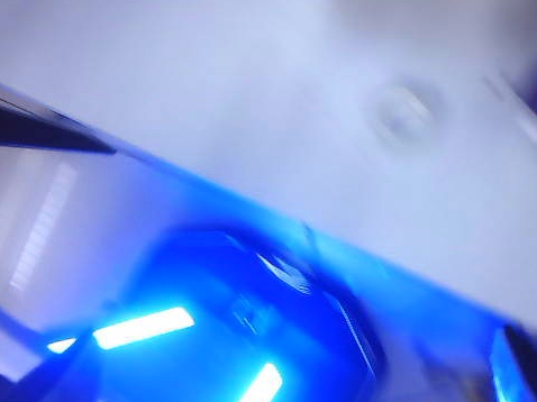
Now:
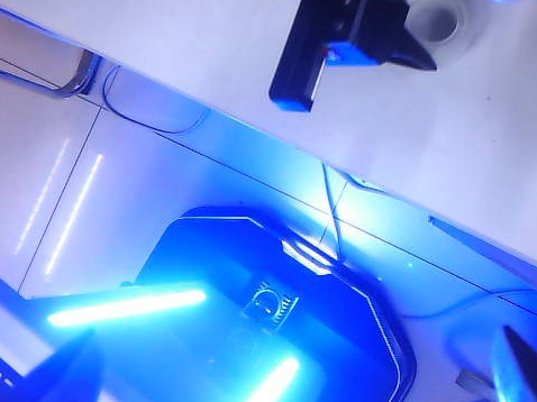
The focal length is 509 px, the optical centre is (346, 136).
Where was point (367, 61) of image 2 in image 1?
moved
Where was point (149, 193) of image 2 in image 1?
[130, 216]
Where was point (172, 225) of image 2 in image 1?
[155, 247]
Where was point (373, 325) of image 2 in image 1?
[348, 328]
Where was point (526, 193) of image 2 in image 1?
[458, 245]
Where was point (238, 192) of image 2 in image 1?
[216, 211]
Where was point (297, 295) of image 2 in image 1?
[277, 306]
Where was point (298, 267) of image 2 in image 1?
[276, 280]
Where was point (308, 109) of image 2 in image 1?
moved
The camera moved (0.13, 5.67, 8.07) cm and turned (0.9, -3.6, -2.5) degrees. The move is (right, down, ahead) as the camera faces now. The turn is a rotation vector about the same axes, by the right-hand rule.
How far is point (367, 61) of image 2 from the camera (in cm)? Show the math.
Match in image 1: it moved, so can't triangulate
Estimated depth ~ 20.6 cm
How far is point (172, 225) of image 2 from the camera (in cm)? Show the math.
Match in image 1: (155, 247)
Lens distortion: small
Corrected for the turn = (155, 247) rotated by (-0.9, 3.6, 2.5) degrees = (185, 245)
Disparity in y = 245 - 225 = 20 px
Pixels from centre = 245 - 136 = 109 px
Depth = (focal length * move down - pixels from centre * move ahead) / disparity = (509 * 5.67 - 109 * 8.07) / 20 = (2886.03 - 879.63) / 20 = 2006.4 / 20 = 100.3 cm
